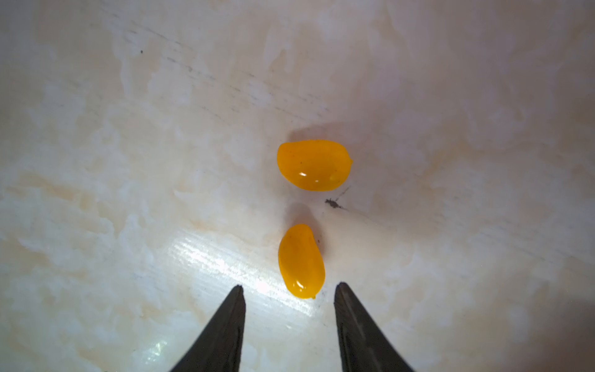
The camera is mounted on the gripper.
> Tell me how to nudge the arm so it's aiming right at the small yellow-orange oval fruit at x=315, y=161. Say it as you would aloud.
right one centimetre and up five centimetres
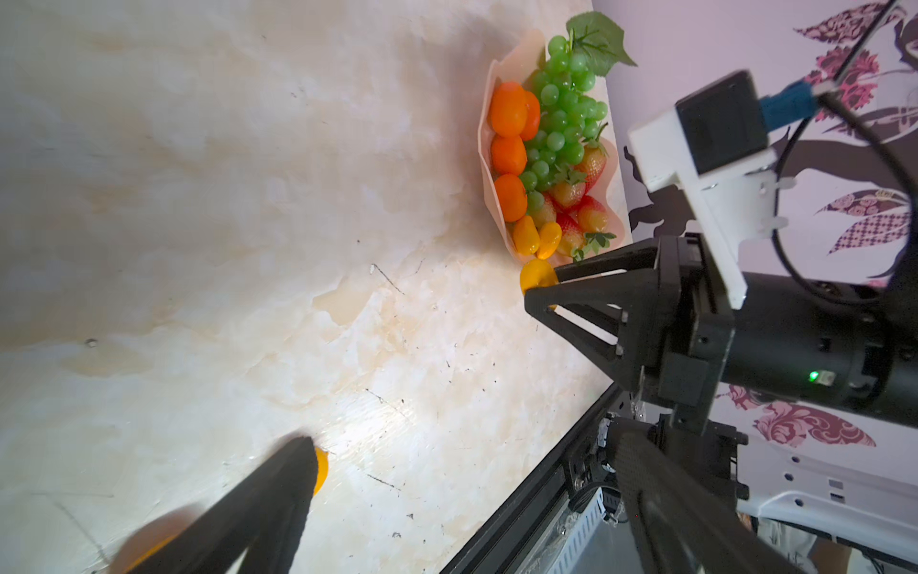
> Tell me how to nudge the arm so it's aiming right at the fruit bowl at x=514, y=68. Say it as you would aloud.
right five centimetres and up eleven centimetres
